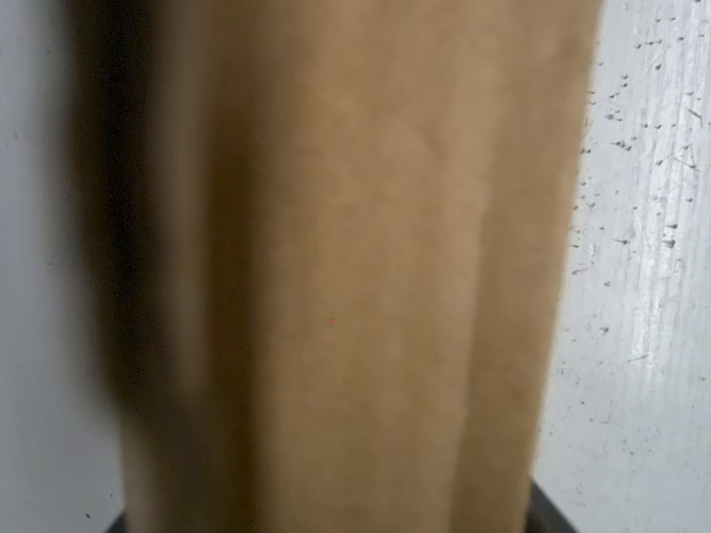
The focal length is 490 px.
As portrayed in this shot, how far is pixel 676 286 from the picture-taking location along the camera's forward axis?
0.210m

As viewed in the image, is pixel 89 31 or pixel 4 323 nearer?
pixel 89 31

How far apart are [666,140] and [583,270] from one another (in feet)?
0.189

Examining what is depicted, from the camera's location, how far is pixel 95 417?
0.927ft

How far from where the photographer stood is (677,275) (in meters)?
0.208

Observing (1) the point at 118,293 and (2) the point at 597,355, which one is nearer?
(2) the point at 597,355

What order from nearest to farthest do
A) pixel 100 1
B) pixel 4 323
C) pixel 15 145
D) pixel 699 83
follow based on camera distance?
1. pixel 699 83
2. pixel 100 1
3. pixel 15 145
4. pixel 4 323

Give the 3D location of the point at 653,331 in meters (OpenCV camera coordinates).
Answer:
(0.125, 0.025, 0.217)

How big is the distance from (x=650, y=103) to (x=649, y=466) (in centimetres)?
15.0

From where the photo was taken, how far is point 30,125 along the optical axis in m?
0.234

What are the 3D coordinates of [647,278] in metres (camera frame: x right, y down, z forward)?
(0.121, 0.004, 0.211)

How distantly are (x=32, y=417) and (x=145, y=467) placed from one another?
73mm

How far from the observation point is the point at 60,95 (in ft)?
0.744

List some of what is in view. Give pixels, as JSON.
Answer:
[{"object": "paper box", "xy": [361, 233]}]

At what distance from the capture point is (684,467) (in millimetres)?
234

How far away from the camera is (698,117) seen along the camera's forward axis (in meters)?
0.188

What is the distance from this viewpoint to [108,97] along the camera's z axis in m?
0.223

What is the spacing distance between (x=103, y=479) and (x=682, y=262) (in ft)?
1.035
